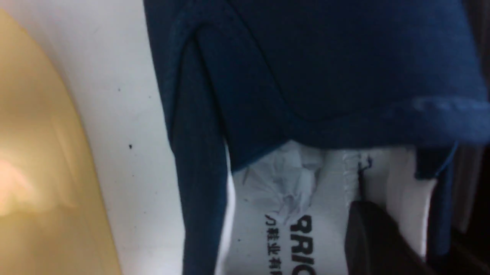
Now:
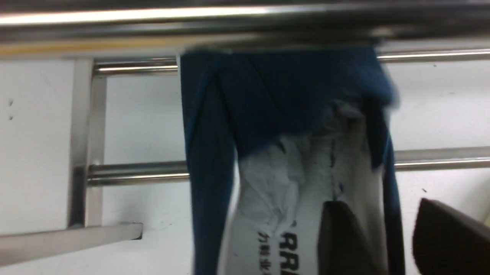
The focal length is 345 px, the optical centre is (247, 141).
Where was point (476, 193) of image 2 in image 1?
out of view
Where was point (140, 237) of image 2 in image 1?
out of view
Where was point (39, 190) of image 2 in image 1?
out of view
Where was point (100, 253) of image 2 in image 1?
out of view
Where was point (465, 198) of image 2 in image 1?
out of view
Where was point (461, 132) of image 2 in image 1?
out of view
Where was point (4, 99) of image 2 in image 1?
out of view
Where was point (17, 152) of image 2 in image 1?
out of view
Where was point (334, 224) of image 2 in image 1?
on the gripper
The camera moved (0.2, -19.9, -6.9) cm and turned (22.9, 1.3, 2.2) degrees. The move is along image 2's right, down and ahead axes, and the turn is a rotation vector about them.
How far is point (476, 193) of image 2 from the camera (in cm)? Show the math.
In image 1: out of view, so can't triangulate
Depth by eye ~ 25.2 cm
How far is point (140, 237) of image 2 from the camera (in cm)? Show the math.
In image 1: out of view, so can't triangulate
Depth by eye ~ 24.9 cm
